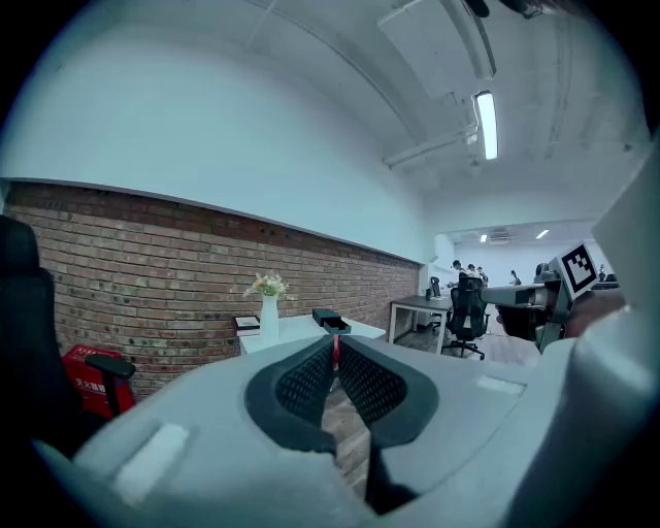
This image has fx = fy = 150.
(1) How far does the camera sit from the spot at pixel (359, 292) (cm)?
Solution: approximately 174 centimeters
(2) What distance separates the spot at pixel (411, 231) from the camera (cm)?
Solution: approximately 255 centimeters
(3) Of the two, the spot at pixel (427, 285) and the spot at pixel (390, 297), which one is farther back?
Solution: the spot at pixel (427, 285)
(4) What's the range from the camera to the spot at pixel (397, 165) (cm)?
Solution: approximately 207 centimeters
